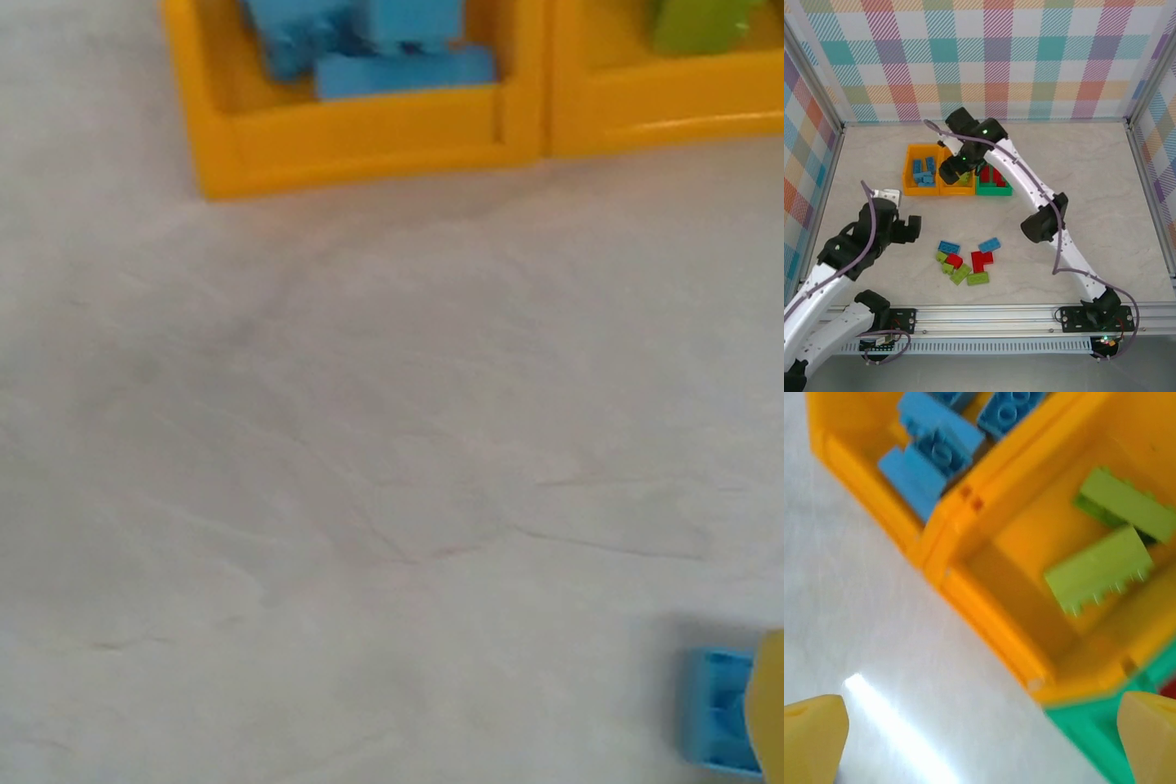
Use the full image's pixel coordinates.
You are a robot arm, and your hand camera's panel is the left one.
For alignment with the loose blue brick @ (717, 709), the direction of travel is right.
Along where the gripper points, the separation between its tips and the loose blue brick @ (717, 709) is 100 mm.
